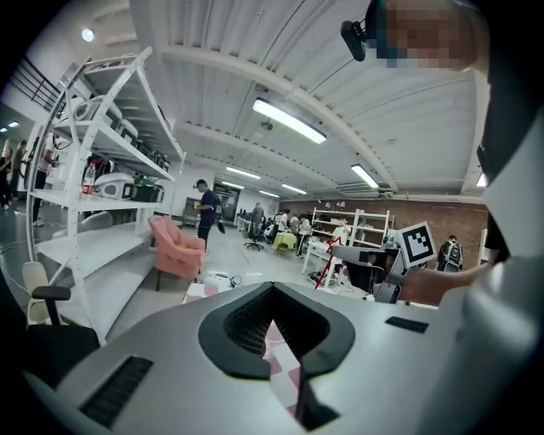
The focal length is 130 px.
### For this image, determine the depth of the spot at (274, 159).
3.32m

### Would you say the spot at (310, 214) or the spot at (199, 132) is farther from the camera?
the spot at (310, 214)

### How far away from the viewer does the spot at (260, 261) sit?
3.15m

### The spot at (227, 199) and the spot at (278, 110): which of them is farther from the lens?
the spot at (227, 199)

